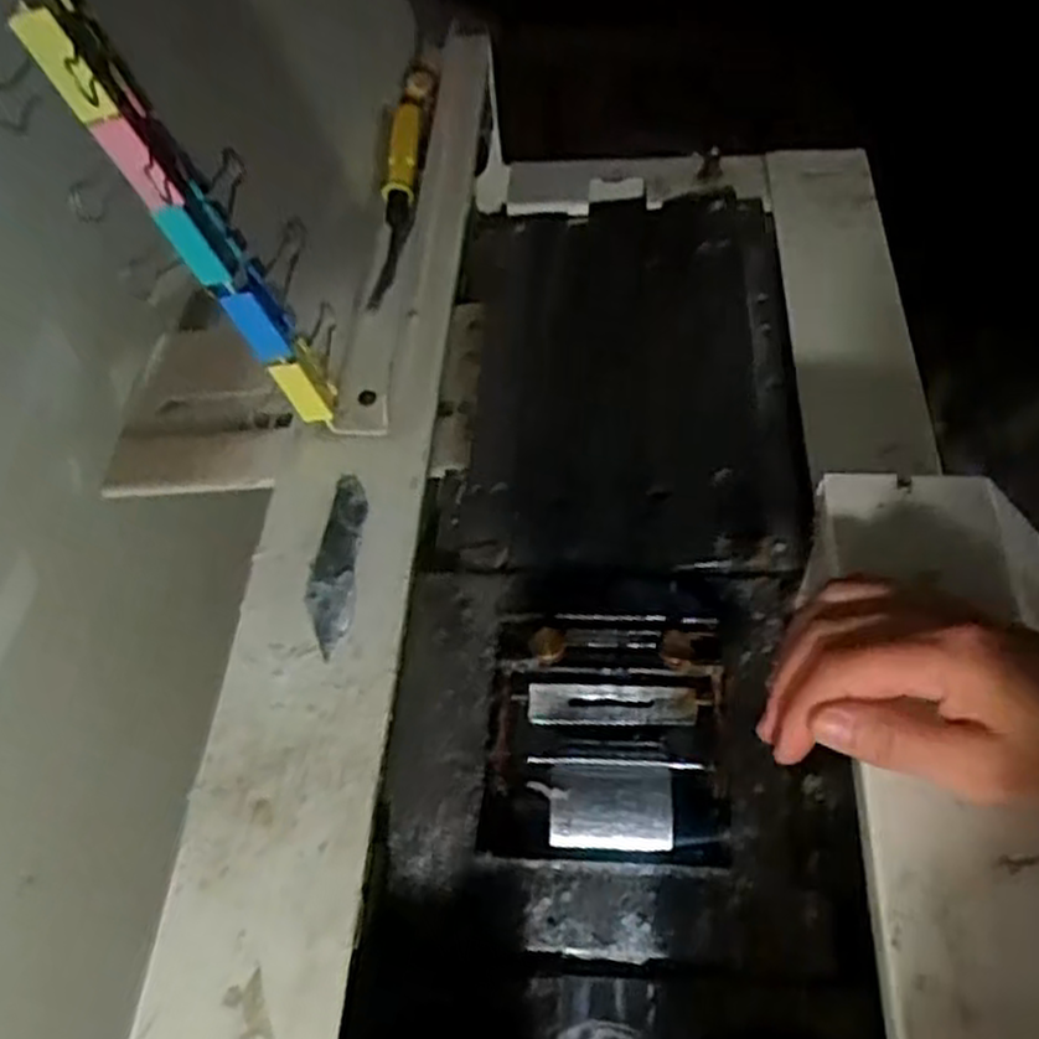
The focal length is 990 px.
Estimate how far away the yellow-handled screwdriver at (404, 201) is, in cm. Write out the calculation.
Edge pixels: (421, 61), (376, 309)
True size parallel to the image plane ≈ 15.8 cm
Size in pixels = √((421 - 376)² + (309 - 61)²) = 252 px
Distance = focal length · true size / size in pixels = 990 · 15.8 / 252 = 62.1 cm
